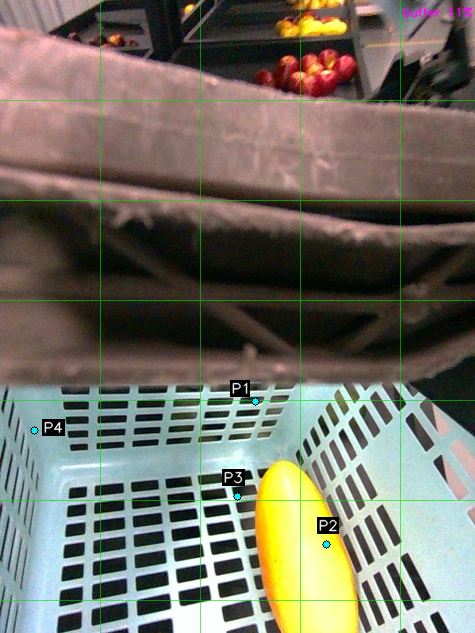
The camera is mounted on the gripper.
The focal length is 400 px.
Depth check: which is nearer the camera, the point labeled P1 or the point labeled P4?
the point labeled P4
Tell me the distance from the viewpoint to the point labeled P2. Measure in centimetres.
~25.6 cm
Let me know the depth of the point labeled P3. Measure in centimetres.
~32.0 cm
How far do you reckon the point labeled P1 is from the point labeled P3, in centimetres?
~8.1 cm
